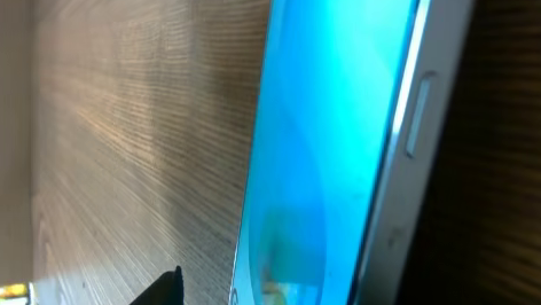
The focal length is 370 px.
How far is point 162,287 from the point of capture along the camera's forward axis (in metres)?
0.080

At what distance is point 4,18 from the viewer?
0.630m

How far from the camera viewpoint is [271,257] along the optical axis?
0.093 metres

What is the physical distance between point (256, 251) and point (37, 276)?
0.755 m

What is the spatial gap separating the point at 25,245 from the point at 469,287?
87.3 centimetres

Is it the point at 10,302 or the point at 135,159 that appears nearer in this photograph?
the point at 135,159

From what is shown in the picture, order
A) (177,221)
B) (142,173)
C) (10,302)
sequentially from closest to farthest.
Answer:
(177,221), (142,173), (10,302)

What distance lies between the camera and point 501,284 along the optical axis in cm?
6.8

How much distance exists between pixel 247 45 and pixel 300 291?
3.31 inches

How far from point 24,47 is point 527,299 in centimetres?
79.9

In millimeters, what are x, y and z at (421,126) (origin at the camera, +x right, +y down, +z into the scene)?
(25, -4, 62)

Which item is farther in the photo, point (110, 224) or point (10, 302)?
point (10, 302)

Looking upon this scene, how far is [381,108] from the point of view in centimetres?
6.2

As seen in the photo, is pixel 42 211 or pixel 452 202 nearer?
pixel 452 202

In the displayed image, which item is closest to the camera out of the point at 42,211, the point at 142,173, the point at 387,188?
the point at 387,188

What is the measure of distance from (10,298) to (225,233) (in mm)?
2344

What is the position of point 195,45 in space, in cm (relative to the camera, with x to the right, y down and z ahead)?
(-3.2, -4.6, 15.9)

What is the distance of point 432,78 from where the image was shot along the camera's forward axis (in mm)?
60

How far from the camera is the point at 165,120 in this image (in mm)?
185

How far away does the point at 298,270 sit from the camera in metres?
0.082

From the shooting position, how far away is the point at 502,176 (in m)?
0.068

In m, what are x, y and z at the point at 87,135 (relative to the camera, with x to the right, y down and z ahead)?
(-0.159, -0.014, 0.317)
